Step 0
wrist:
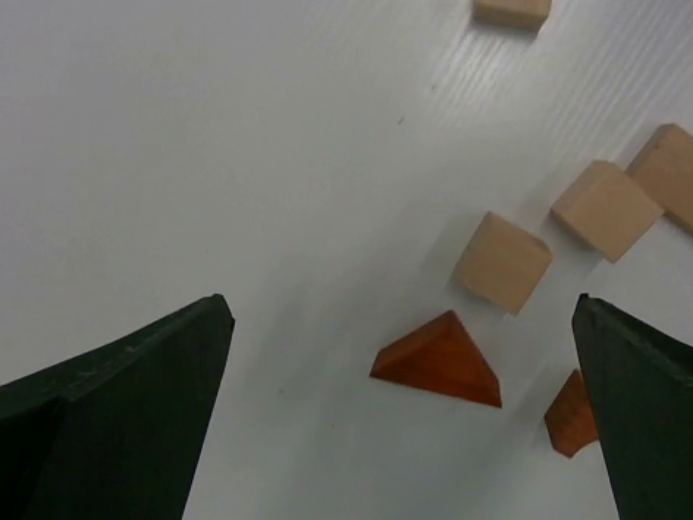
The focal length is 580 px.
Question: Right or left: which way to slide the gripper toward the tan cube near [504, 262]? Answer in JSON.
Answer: {"estimate": "right"}

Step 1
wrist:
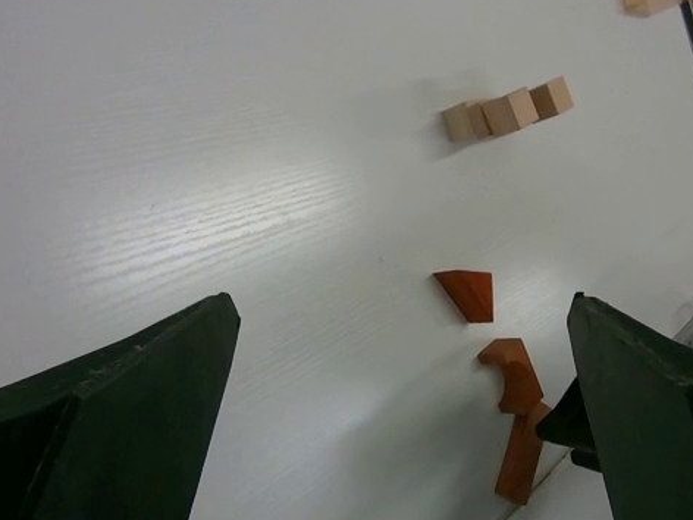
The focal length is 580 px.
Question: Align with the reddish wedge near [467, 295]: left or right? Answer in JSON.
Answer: {"estimate": "right"}

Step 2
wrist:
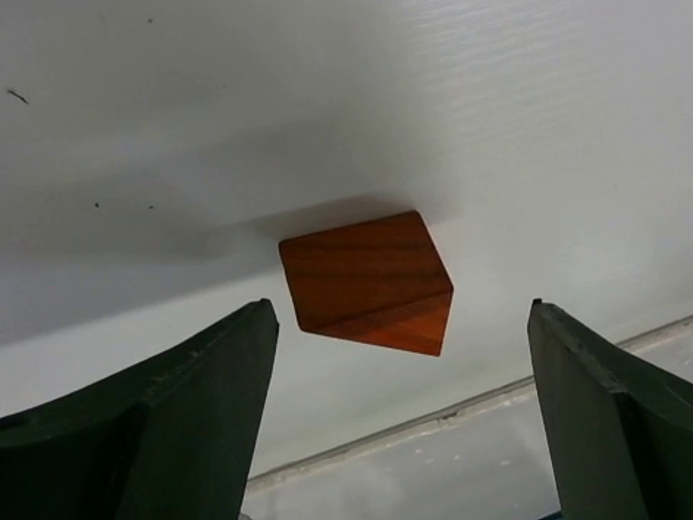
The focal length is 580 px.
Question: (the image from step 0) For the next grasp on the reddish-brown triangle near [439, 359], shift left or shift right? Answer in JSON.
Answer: {"estimate": "right"}

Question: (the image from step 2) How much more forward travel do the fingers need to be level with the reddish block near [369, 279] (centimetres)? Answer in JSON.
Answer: {"estimate_cm": 0.8}

